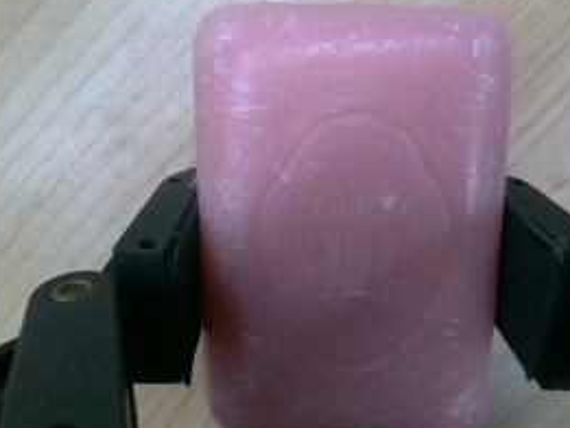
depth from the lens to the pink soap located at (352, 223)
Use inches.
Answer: about 2.9 inches
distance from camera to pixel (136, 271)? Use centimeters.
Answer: about 7.1 centimeters
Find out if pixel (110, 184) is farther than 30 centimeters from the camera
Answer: no
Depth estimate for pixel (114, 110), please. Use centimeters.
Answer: about 11.3 centimeters
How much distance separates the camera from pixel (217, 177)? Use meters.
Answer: about 0.077 meters
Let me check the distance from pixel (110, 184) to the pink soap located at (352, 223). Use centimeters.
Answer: about 7.0 centimeters
